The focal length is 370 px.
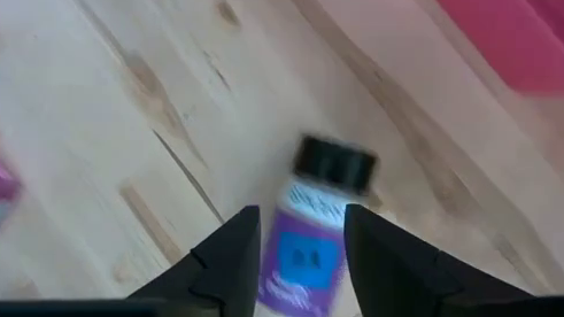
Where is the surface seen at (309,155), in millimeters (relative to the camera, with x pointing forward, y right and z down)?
(191, 14, -1)

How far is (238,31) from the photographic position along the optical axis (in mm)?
235

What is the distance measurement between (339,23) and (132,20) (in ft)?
0.438

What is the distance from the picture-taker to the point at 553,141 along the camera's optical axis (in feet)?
0.711

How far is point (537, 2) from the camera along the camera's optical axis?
0.218m

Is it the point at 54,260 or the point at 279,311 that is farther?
the point at 54,260

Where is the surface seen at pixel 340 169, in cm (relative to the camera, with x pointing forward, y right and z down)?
(18.5, 2.9, 0.5)

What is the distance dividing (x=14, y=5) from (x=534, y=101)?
339 millimetres

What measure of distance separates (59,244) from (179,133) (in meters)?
0.112

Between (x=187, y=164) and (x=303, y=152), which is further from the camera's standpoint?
(x=187, y=164)

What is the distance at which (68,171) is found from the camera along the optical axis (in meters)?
0.246

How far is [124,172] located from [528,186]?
248 millimetres

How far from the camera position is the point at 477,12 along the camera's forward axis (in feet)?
0.631

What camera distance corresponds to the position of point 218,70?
236 millimetres

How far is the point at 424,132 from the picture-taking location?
0.224 m

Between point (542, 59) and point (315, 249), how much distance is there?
13.6cm

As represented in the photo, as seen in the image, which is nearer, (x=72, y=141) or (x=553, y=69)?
(x=553, y=69)

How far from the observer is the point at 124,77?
0.242 metres

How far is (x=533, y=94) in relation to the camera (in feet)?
0.712

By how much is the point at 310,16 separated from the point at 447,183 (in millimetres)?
130

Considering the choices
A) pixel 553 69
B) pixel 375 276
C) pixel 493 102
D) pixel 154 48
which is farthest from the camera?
pixel 154 48

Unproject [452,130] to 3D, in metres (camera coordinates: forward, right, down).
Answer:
(0.222, 0.100, -0.017)

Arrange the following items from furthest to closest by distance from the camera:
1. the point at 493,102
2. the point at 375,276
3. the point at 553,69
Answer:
the point at 493,102 → the point at 553,69 → the point at 375,276
